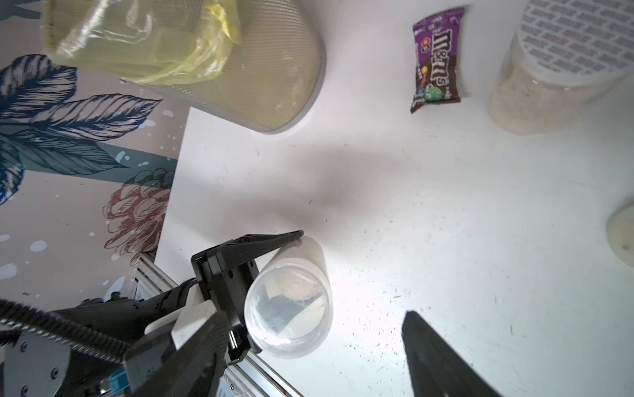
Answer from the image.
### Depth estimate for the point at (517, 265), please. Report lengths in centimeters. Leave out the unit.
25.0

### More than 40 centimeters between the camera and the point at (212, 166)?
yes

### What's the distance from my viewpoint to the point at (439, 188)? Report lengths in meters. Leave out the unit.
0.295

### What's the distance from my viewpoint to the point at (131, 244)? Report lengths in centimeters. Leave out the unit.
62.6

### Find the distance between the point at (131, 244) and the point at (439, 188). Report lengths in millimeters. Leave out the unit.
772

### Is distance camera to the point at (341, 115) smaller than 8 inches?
no

